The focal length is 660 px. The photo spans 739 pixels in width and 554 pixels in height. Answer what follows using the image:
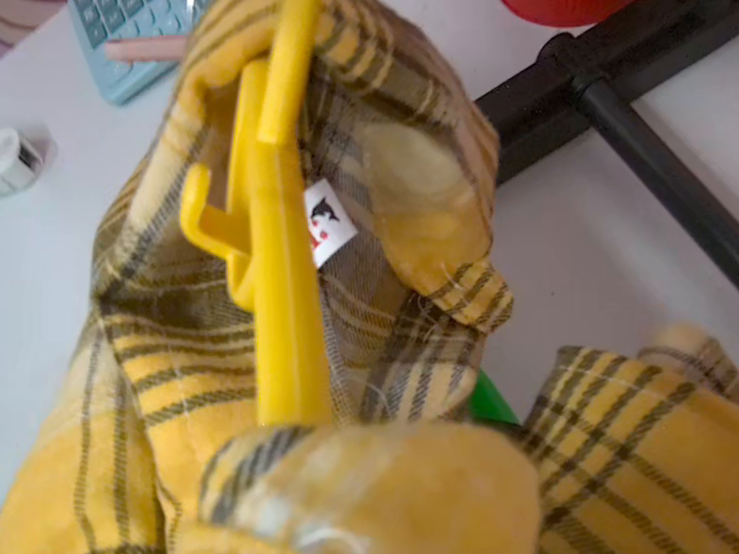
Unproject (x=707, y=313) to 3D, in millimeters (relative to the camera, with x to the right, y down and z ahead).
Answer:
(166, 19, 340)

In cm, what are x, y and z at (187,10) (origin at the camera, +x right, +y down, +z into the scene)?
(-13.0, -17.2, 47.8)

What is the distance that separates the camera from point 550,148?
0.395m

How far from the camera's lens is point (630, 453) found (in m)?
0.161

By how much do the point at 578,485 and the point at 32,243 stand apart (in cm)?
40.9

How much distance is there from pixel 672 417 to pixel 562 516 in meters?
0.034

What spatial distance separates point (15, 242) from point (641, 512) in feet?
1.433

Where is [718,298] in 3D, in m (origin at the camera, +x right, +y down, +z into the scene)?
(0.172, 0.012, 0.341)

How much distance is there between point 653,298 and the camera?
1.144 feet

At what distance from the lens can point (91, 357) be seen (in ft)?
0.530

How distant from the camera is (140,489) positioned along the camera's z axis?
144mm

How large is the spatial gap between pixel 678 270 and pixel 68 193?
389mm

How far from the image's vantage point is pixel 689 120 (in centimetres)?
39.0

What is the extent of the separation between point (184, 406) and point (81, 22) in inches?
17.93

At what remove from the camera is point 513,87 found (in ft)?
1.238

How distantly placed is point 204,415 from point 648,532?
10.7 centimetres

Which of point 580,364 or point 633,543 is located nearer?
point 633,543

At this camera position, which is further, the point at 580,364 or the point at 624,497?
the point at 580,364

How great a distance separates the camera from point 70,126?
48.6 centimetres

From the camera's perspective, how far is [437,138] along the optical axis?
15.8cm
